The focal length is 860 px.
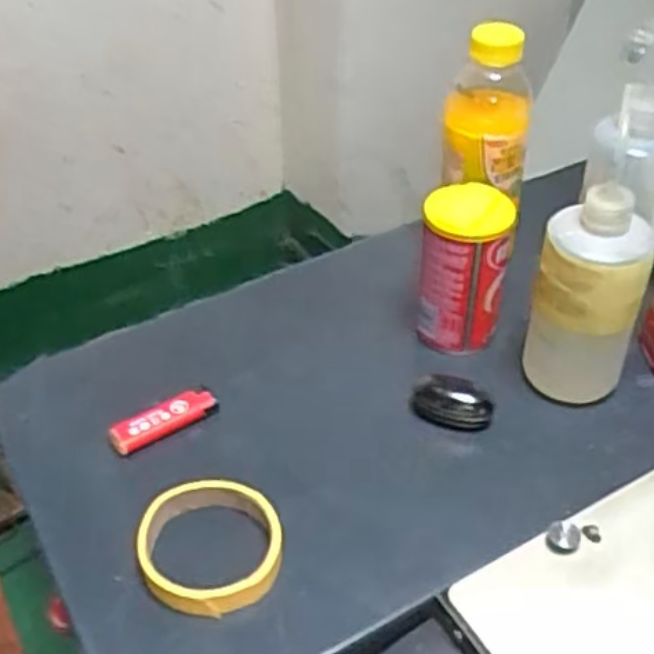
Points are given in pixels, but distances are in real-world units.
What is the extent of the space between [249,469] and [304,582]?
99 millimetres

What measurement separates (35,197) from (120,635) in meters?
1.365

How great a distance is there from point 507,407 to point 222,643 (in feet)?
0.876

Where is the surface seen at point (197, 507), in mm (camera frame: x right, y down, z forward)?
(-87, 121, 579)

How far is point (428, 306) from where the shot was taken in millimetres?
668

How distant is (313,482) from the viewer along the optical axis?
0.602 meters

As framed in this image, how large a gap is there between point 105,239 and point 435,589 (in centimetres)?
145.6

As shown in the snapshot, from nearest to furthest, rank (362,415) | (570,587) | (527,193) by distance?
(570,587), (362,415), (527,193)

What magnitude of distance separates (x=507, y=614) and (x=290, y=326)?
0.300 m

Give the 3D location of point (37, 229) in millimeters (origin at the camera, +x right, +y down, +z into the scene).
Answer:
(-590, -199, 1749)

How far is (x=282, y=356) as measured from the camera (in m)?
0.684

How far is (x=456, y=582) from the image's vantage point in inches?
20.62

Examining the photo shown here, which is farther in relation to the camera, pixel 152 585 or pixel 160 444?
pixel 160 444

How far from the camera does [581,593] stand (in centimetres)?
51.2

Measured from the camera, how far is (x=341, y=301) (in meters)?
0.729

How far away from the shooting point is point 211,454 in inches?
24.24

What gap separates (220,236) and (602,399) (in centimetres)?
137.8

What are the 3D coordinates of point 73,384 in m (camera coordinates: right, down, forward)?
(-0.199, 0.045, 0.674)

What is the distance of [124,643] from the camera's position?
514 mm

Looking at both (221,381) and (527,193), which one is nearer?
(221,381)

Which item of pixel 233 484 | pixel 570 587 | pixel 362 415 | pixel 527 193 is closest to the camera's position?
pixel 570 587

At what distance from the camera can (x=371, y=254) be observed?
0.790 metres

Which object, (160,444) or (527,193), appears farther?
(527,193)
